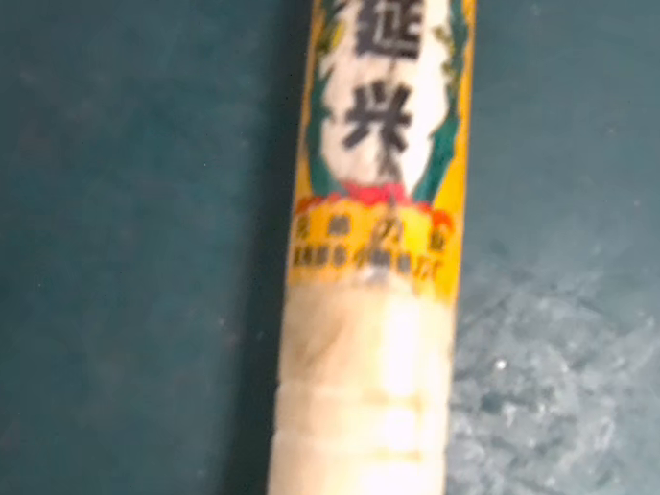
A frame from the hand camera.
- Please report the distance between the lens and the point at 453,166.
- Somewhere near 8.6 centimeters.
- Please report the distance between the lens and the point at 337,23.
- Somewhere near 8.6 centimeters.
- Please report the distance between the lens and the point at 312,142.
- Somewhere near 8.5 centimeters.
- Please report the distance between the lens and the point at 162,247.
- Somewhere near 9.5 centimeters.
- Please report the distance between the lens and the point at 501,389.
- Somewhere near 9.8 centimeters.
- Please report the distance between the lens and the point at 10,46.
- Somewhere near 9.7 centimeters.
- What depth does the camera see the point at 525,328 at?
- Its depth is about 10.0 centimeters.
